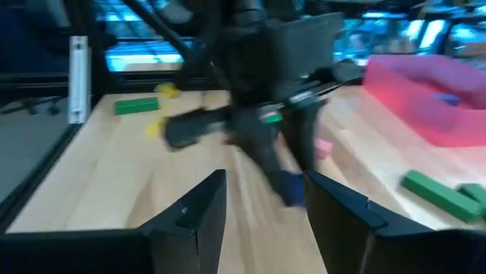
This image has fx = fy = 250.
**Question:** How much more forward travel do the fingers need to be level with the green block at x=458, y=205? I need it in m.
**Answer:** 0.123 meters forward.

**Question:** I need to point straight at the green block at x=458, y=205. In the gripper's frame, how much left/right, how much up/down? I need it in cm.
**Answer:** You'd move 21.0 centimeters right and 10.3 centimeters down.

